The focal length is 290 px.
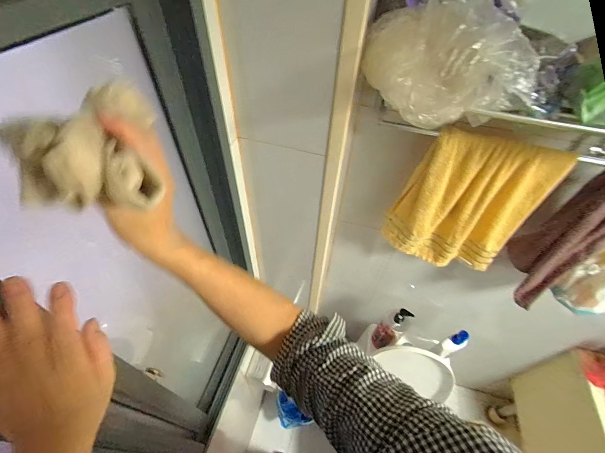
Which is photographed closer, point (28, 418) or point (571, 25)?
point (28, 418)

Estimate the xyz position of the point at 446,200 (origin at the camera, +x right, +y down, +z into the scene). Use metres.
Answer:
(0.314, -0.057, 0.625)

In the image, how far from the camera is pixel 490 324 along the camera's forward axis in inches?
54.05

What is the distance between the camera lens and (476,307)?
1289mm

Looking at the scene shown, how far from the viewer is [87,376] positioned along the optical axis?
0.252 meters

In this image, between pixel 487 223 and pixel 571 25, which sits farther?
pixel 487 223

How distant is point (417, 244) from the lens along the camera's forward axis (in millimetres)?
761

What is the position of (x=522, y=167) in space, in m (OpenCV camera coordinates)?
(0.393, -0.105, 0.512)

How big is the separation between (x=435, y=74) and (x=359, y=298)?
1181 millimetres

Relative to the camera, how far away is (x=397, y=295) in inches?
56.77

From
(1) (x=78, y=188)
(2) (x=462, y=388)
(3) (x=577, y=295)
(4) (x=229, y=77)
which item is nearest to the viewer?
(1) (x=78, y=188)

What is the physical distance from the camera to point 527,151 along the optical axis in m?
0.484

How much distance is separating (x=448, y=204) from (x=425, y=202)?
0.047m

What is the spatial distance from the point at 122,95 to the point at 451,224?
66.6cm

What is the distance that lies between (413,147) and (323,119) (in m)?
0.229

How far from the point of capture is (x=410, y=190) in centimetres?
65.6

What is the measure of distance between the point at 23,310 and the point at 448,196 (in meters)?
0.677

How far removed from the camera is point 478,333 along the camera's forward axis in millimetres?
1460

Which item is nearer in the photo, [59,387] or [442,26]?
[59,387]

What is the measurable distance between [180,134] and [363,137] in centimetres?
42.5

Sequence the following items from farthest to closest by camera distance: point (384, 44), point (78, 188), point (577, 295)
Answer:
point (577, 295), point (384, 44), point (78, 188)

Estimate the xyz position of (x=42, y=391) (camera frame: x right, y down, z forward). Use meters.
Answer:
(-0.207, 0.132, 0.229)

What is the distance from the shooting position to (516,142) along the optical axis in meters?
0.480
